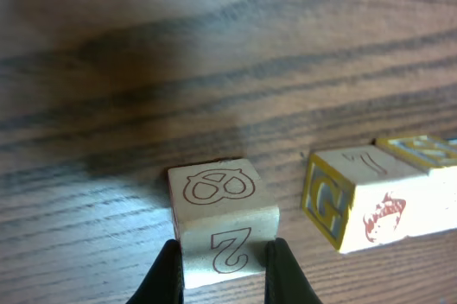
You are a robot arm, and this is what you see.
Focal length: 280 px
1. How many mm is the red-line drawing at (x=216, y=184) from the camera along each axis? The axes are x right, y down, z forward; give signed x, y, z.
(-1, 9, 93)
